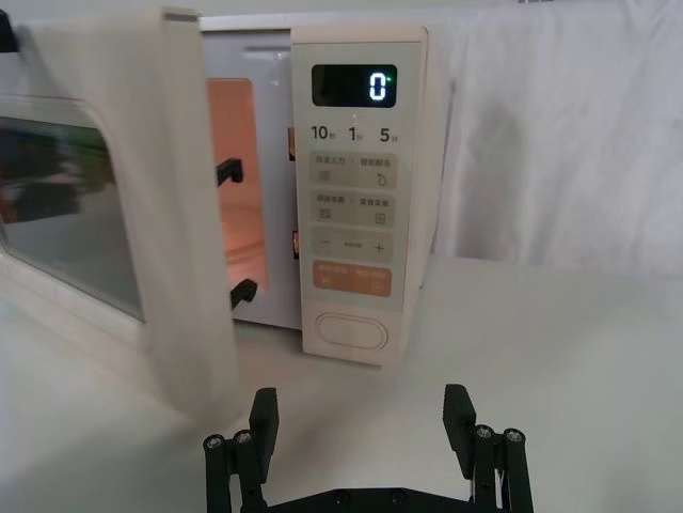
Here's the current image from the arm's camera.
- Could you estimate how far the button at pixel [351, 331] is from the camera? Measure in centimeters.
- Roughly 32.6cm from the viewpoint.
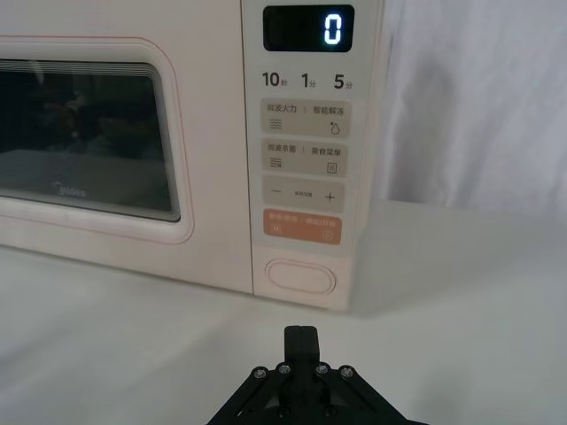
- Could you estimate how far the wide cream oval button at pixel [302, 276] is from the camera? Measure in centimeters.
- Roughly 27.9cm from the viewpoint.
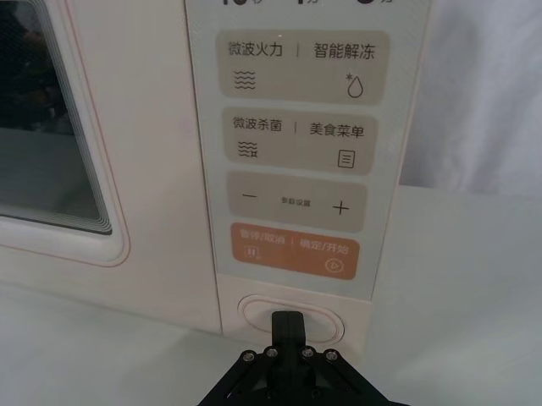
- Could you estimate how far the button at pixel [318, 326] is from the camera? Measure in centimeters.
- Roughly 17.4cm from the viewpoint.
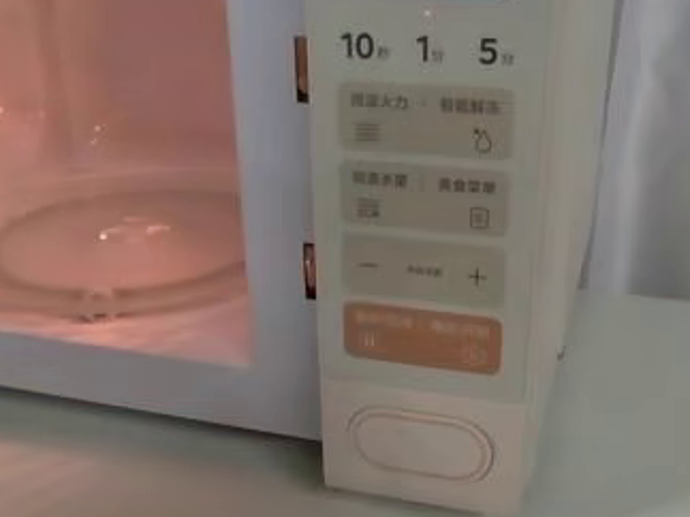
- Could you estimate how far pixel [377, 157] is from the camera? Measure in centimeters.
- Roughly 28.5cm from the viewpoint.
